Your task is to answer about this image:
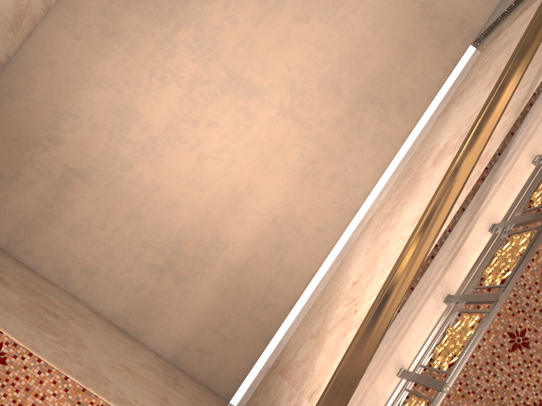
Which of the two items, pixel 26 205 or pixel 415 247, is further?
pixel 26 205

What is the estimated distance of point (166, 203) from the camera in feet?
19.5

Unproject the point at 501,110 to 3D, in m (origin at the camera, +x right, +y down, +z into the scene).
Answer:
(1.28, -0.50, 3.15)

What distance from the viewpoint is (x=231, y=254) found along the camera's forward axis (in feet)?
19.4

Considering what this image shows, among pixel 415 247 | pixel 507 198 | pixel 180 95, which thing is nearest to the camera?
pixel 415 247

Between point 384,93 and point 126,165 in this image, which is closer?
point 126,165

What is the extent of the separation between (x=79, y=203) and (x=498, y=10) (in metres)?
4.99

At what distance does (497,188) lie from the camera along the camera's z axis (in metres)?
2.94

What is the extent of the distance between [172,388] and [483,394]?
7.89 feet

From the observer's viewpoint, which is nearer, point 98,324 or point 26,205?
point 98,324

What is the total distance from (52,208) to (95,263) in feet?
2.35

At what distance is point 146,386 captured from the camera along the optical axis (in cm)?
370

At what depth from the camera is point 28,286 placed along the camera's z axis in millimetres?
4458

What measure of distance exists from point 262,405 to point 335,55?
156 inches

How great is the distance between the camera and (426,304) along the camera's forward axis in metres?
2.75

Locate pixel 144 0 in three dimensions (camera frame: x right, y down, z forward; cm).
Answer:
(-136, -215, 632)

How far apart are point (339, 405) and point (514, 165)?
1.59 meters

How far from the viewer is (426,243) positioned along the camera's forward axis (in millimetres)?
2700

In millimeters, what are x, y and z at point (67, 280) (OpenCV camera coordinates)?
(-2088, 796, 5674)

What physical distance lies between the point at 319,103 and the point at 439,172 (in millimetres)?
2459

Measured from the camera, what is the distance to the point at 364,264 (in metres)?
4.42

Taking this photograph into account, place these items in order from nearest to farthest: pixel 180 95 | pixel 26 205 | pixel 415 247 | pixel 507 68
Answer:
pixel 415 247 < pixel 507 68 < pixel 26 205 < pixel 180 95

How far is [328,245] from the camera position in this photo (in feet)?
19.9
